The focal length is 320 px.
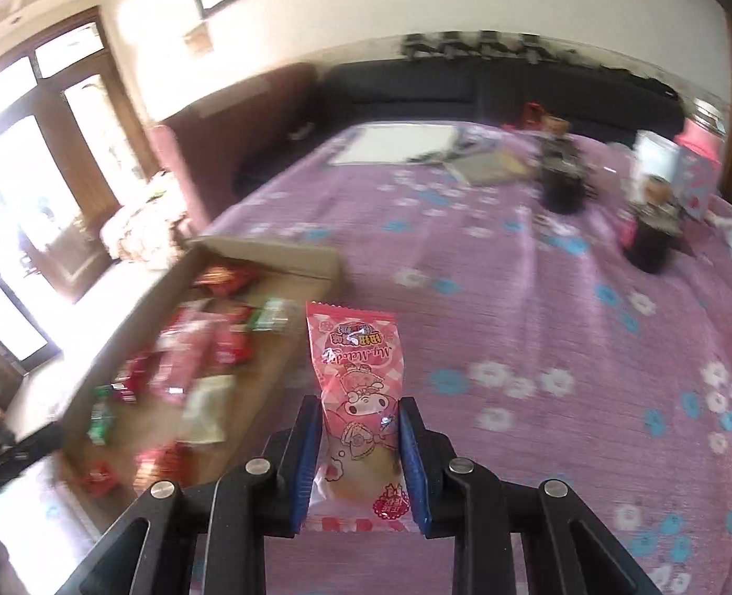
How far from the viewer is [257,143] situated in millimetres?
1348

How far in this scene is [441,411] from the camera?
0.197m

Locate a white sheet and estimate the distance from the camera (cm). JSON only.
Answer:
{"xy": [392, 142], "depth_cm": 53.1}

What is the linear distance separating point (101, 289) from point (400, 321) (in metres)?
2.753

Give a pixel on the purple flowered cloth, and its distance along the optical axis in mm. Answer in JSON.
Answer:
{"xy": [531, 302], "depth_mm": 240}

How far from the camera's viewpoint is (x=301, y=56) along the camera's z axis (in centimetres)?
150.0

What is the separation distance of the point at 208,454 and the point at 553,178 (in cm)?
42.9

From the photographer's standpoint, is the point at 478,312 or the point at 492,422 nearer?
the point at 492,422

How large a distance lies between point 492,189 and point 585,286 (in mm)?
194

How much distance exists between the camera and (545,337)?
0.218 metres

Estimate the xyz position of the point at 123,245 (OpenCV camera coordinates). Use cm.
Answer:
(-173.9, -41.7, 183.6)

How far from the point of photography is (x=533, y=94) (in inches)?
39.16

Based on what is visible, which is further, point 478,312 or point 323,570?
point 478,312

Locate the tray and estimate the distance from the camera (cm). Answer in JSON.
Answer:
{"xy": [274, 255], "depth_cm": 30.9}

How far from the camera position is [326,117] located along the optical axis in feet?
4.836

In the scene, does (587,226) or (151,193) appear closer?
(587,226)

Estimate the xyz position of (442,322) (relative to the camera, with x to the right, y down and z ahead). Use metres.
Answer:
(0.060, 0.019, 0.246)

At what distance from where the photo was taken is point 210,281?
307 mm

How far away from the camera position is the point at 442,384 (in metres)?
0.211

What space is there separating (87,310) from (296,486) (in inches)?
108.88
